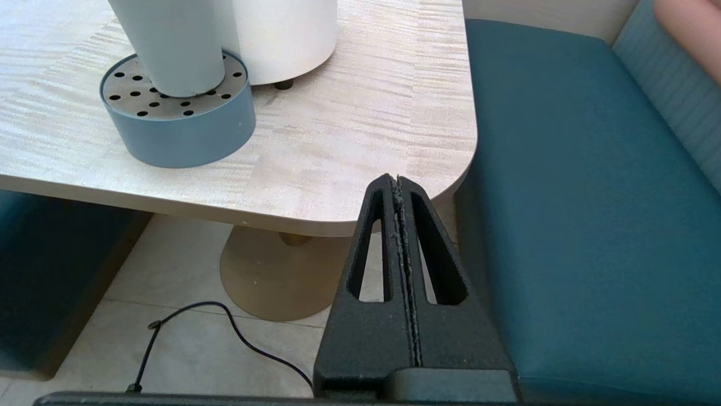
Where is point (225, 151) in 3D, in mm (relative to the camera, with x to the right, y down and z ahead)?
(-117, -45, 324)

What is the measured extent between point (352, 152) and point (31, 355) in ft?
2.899

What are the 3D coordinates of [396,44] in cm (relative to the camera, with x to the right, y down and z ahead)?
(4.4, -19.5, 45.9)

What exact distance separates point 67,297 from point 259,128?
0.786m

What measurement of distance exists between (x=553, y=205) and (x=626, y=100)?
450 millimetres

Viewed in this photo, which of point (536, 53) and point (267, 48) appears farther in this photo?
point (536, 53)

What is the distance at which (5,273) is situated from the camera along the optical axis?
0.656 metres

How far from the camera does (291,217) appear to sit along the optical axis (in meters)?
0.288

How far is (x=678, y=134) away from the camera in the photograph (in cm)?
89.7

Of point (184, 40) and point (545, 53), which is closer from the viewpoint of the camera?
point (184, 40)

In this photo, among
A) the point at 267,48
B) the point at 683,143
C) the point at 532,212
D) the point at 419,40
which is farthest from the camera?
the point at 683,143

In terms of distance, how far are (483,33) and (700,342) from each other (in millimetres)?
921

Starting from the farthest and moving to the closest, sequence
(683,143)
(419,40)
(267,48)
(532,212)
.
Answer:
1. (683,143)
2. (532,212)
3. (419,40)
4. (267,48)

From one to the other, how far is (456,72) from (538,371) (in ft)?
1.370

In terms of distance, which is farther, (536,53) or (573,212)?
(536,53)

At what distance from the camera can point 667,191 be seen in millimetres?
721

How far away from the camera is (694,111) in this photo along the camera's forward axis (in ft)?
2.849

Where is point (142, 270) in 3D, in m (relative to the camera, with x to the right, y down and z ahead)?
(-0.632, 0.196, 1.076)

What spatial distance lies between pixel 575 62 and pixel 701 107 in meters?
0.304

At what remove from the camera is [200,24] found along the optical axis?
0.276 m

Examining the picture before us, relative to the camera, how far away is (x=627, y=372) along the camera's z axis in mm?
509

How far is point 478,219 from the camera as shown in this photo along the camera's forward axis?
728 millimetres

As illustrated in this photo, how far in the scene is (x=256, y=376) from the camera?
35.78 inches
